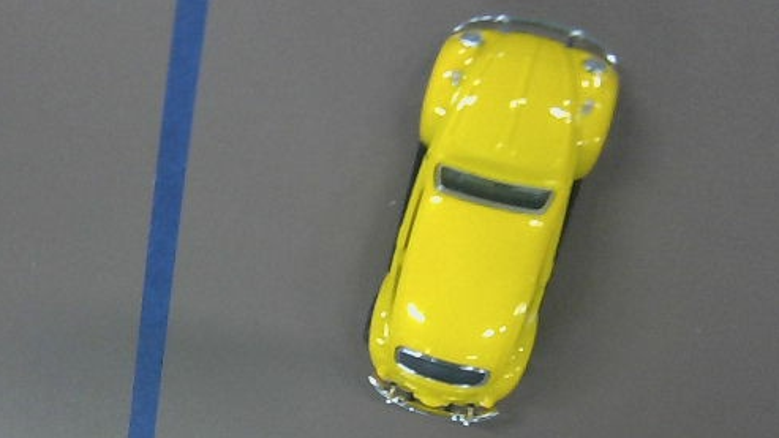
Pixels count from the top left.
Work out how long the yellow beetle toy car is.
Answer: ~113mm
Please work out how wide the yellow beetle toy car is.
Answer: ~42mm
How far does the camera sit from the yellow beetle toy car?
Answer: ~192mm
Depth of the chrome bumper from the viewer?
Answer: ~220mm
